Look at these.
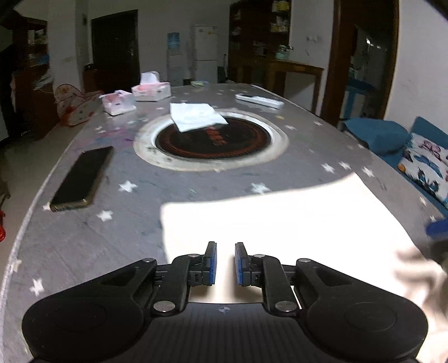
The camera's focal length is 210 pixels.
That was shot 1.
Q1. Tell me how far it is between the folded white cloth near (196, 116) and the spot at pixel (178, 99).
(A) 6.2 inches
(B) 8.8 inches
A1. B

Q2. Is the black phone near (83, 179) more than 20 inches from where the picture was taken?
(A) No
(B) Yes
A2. A

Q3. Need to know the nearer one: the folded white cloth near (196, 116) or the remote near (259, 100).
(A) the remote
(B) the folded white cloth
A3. B

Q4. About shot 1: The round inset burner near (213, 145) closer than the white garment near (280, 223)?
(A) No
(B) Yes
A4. A

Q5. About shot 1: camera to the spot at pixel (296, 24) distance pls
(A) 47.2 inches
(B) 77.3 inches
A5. B

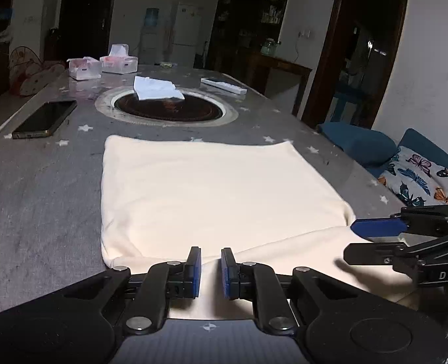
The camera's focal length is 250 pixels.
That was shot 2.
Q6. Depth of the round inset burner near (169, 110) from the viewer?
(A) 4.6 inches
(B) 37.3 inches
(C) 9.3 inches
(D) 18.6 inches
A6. D

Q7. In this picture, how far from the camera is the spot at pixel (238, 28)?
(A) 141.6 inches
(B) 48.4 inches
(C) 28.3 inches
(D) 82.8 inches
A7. A

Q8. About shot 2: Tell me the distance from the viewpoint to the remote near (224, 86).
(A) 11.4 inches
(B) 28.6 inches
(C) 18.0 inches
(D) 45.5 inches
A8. B

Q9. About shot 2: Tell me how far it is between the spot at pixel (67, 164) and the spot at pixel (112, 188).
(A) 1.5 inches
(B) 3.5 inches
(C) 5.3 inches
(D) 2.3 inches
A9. B

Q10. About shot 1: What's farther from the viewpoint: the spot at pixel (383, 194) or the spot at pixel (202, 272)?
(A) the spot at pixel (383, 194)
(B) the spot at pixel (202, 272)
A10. A

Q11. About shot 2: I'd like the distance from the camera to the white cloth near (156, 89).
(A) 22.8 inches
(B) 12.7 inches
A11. A

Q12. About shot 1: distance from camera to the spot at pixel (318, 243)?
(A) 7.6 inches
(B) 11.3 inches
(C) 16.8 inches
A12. A

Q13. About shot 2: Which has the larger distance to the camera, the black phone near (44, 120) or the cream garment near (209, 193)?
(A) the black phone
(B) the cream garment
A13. A

